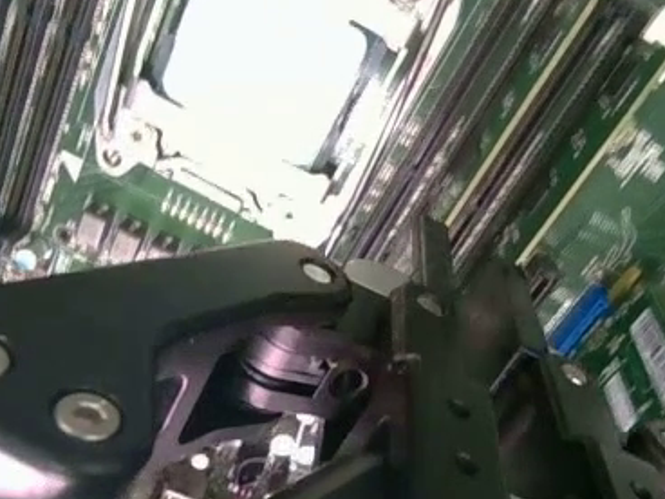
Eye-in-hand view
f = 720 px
Input: Taking 3 inches as the threshold, is the surface at (636, 169) beyond it from the camera?
Output: yes
Input: Need depth of the surface at (430, 375) from the camera.
Output: Roughly 4.0 inches.
Input: The surface at (544, 170) nearer to the lens than the surface at (42, 208)?
Output: yes
Input: In three-dimensional space, how far apart are the surface at (544, 170) and the surface at (543, 143)?
Output: That's roughly 0.3 inches.
